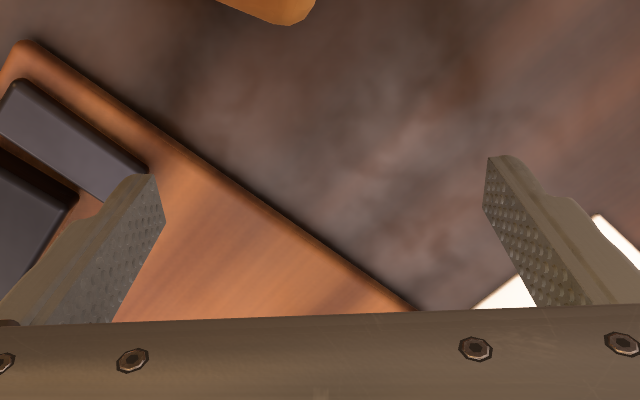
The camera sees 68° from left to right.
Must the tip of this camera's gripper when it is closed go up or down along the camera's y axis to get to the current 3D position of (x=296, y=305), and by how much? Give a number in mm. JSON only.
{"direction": "down", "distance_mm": 52}

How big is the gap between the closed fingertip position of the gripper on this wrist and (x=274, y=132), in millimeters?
40

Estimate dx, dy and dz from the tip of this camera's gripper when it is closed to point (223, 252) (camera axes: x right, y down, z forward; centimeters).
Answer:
(-4.2, 2.6, 4.4)

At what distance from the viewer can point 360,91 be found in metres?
0.182

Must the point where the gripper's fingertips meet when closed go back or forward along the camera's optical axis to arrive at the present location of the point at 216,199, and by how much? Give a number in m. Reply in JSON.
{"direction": "forward", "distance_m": 0.031}

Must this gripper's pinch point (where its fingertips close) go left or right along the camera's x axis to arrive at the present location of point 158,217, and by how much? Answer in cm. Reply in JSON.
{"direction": "left", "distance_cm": 5.5}

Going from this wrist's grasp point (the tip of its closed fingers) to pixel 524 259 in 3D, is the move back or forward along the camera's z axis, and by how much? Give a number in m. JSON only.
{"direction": "back", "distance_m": 0.036}

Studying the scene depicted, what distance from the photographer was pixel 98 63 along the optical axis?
0.585ft

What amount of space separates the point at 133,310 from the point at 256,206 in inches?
3.28

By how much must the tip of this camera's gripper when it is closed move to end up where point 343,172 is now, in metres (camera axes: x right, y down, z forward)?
(0.010, -0.008, 0.035)

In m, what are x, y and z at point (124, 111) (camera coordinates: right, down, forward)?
(-0.074, -0.033, 0.180)

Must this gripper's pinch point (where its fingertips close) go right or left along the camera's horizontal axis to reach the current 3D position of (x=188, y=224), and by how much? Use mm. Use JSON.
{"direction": "left", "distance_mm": 55}

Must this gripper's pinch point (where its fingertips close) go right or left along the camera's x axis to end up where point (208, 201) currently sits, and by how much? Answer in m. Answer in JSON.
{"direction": "left", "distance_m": 0.046}

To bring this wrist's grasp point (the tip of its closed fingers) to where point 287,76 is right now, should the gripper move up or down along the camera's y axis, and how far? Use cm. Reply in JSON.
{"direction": "up", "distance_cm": 4.3}

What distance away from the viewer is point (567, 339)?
70mm

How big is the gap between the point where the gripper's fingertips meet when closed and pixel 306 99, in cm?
4.1

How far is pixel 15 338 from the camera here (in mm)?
77

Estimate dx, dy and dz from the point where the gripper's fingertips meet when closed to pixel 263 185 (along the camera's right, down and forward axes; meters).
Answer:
(-0.024, -0.003, 0.039)

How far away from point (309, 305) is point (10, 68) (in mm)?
151

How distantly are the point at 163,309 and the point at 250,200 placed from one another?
73 mm
